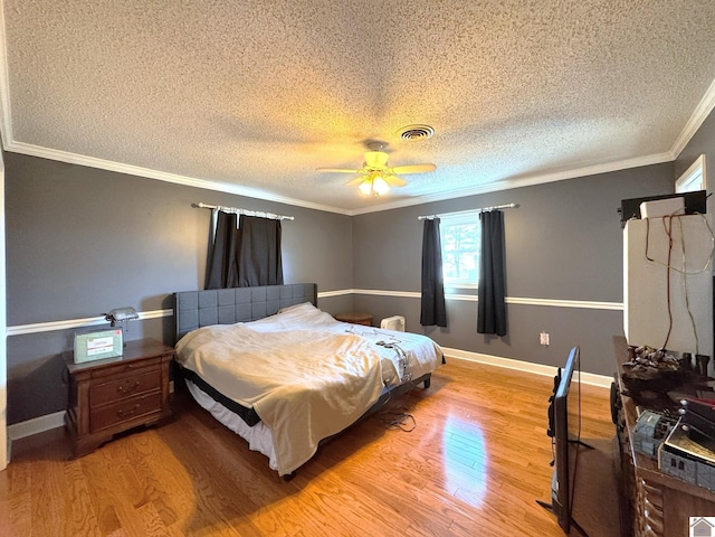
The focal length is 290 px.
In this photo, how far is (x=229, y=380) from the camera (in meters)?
2.21

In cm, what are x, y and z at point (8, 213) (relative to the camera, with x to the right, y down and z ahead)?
(-283, -45, 238)

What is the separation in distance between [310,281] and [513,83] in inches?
146

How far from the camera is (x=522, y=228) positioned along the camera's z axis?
3.68 metres

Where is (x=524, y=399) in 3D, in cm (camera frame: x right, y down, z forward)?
(168, 132, 295)

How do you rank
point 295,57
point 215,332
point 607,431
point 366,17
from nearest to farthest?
1. point 366,17
2. point 295,57
3. point 607,431
4. point 215,332

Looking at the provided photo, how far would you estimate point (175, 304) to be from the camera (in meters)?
3.15

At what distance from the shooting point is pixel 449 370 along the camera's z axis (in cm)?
380

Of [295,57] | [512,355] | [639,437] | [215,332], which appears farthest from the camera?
[512,355]

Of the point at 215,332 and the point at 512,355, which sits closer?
the point at 215,332

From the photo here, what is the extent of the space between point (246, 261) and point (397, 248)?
2.35 metres

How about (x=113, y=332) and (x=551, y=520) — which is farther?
(x=113, y=332)

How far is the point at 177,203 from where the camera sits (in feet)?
10.9

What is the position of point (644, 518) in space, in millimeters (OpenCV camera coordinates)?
(933, 813, 955)

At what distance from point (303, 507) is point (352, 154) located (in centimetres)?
264

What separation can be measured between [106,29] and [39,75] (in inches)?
25.9

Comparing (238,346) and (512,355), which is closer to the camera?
(238,346)

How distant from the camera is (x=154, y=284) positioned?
10.3ft

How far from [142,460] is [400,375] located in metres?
2.04

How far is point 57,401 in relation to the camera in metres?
2.56

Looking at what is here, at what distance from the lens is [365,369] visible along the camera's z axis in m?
2.37

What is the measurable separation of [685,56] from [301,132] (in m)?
2.20

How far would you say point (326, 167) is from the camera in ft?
9.93
